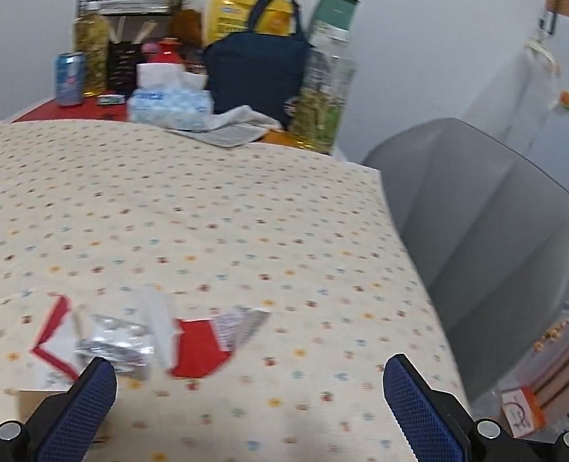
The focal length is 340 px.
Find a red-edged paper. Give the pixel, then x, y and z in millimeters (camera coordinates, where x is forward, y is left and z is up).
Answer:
(53, 340), at (171, 144, -66)

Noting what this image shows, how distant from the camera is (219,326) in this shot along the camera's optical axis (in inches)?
9.26

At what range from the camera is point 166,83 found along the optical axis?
1.697ft

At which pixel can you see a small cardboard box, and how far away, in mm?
(27, 403), 109 mm

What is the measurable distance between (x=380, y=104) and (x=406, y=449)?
39.32 inches

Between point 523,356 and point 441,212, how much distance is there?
31.4cm

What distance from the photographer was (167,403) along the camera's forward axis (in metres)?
0.176

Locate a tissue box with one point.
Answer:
[173,102]

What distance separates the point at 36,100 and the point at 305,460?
1.171 metres

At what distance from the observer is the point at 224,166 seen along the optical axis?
1.515 feet

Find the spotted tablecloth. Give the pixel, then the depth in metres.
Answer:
(192, 220), 0.337 metres

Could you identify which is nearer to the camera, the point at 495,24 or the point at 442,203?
the point at 442,203

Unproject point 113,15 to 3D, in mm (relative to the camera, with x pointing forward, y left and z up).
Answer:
(653, 401, 552)

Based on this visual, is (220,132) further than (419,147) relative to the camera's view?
No

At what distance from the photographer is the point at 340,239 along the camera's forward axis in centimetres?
38.2

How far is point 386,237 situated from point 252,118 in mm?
356

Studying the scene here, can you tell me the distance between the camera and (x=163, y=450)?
0.151 metres

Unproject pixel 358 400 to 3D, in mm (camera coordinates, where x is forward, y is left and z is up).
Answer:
(214, -54, -115)

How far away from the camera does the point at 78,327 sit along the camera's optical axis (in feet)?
0.651

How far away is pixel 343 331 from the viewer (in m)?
0.267

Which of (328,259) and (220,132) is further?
(220,132)
